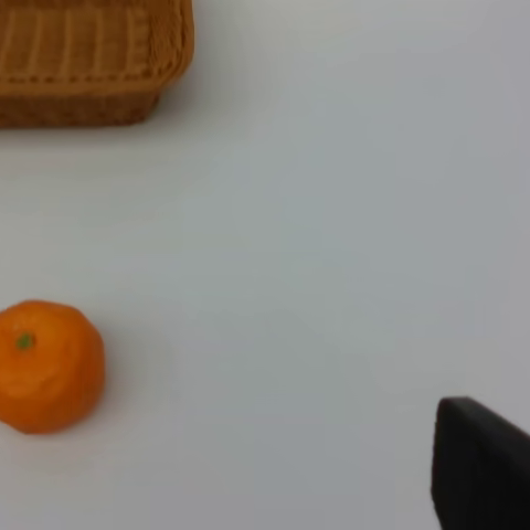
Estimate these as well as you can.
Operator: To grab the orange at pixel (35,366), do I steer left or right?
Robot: left
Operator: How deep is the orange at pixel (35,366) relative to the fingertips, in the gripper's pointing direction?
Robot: about 19.7cm
